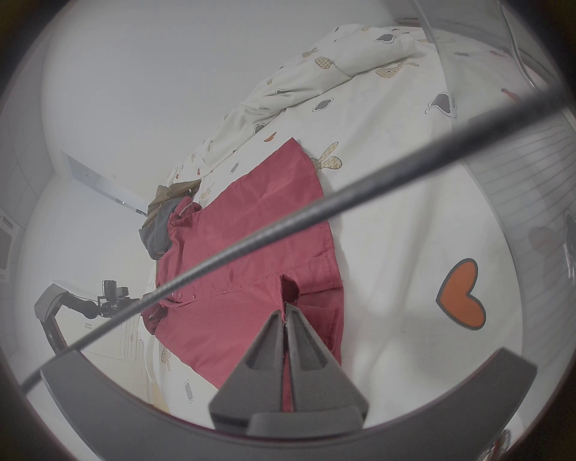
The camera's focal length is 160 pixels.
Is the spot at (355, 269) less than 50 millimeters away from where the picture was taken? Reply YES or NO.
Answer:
NO
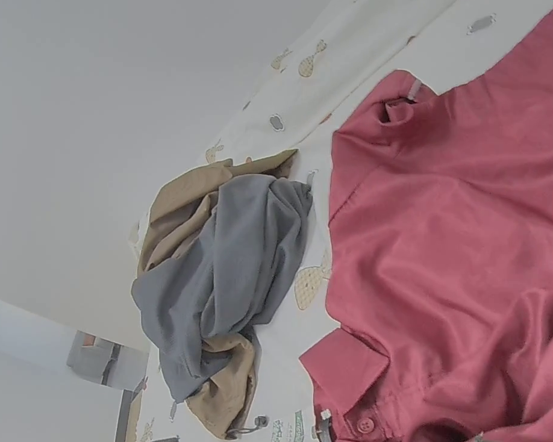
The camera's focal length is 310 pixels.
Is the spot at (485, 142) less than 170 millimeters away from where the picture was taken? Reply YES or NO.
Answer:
NO
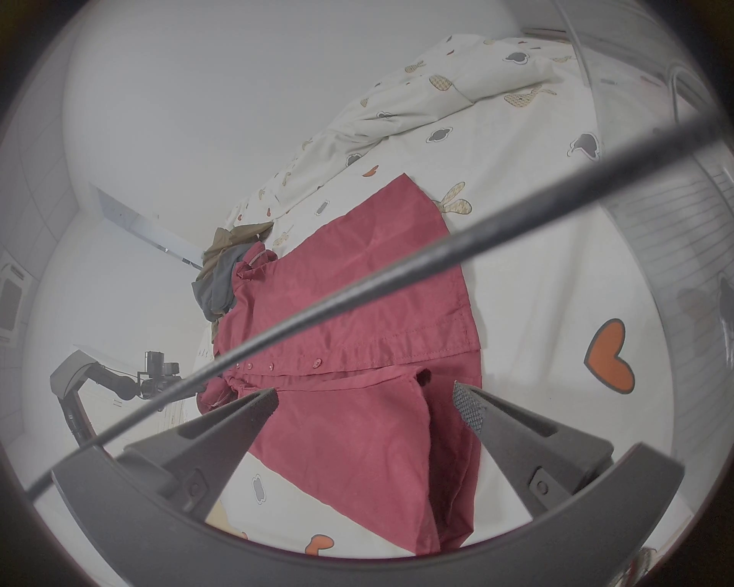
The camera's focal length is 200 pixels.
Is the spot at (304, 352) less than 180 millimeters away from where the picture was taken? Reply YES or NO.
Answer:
NO
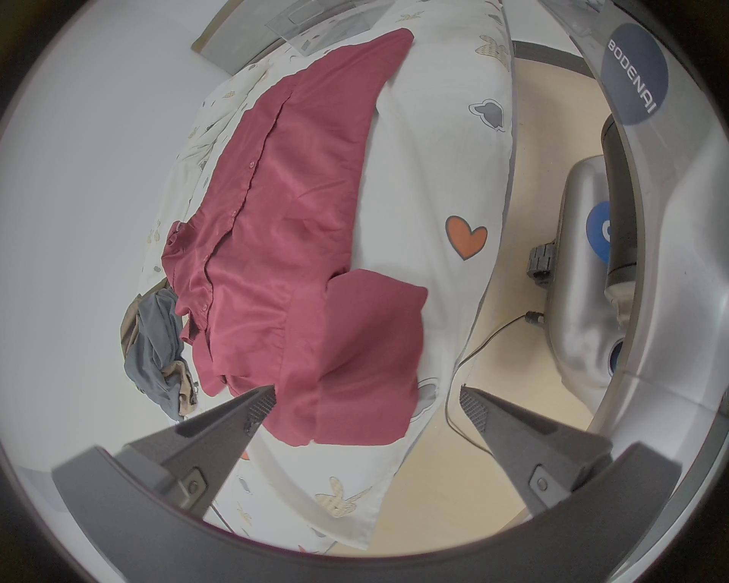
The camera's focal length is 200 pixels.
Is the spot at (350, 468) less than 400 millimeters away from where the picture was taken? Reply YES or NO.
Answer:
YES
